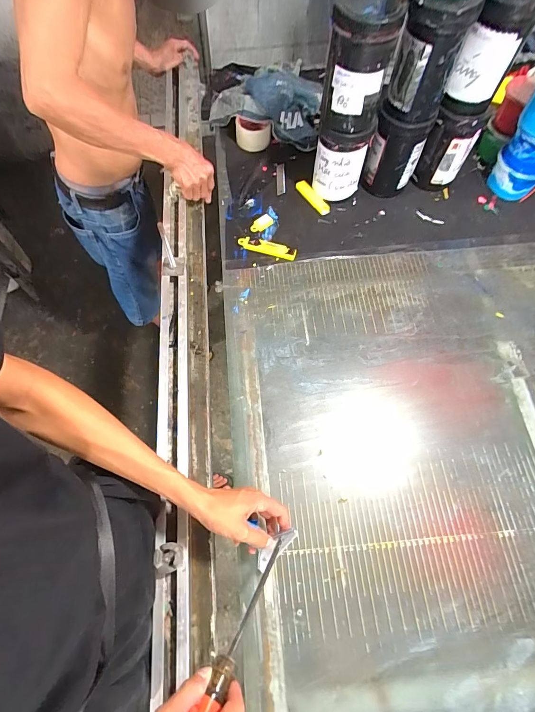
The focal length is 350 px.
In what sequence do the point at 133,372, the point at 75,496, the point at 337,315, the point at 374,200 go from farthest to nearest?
the point at 133,372, the point at 374,200, the point at 337,315, the point at 75,496

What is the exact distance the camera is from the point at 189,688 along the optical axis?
31.3cm

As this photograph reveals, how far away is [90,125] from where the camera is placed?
2.055 feet

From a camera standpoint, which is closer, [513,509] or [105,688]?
[105,688]

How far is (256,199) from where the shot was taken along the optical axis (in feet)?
2.82

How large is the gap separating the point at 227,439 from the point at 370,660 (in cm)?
99.2

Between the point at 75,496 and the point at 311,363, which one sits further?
the point at 311,363

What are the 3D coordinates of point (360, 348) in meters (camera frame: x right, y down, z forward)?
(0.179, -0.011, 0.683)

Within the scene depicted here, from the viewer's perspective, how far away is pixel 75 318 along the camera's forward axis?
160.3 centimetres

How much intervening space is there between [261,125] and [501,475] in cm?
96.4

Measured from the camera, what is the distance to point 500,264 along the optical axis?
809mm

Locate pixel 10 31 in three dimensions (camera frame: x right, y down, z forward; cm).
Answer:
(-114.2, -142.2, 165.7)

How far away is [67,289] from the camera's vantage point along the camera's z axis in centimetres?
183.3

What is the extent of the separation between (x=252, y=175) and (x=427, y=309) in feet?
1.76

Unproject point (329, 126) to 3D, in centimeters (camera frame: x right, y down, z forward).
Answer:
(12.4, -46.1, 75.8)

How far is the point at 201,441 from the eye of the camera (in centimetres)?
59.1

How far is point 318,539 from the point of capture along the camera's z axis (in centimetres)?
52.3

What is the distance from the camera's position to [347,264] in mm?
790

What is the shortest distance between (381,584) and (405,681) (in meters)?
0.12

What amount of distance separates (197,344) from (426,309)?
0.47 m

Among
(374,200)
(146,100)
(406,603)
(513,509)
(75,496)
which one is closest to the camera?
(75,496)

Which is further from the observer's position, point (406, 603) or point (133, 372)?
point (133, 372)

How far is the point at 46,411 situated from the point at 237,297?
44.5 cm
